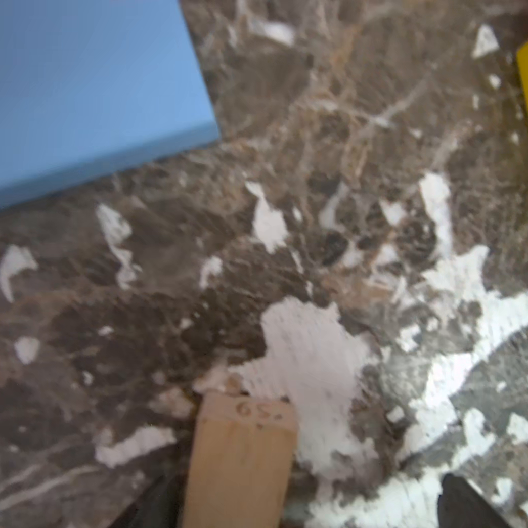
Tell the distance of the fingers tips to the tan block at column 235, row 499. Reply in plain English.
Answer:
Approximately 2.3cm.
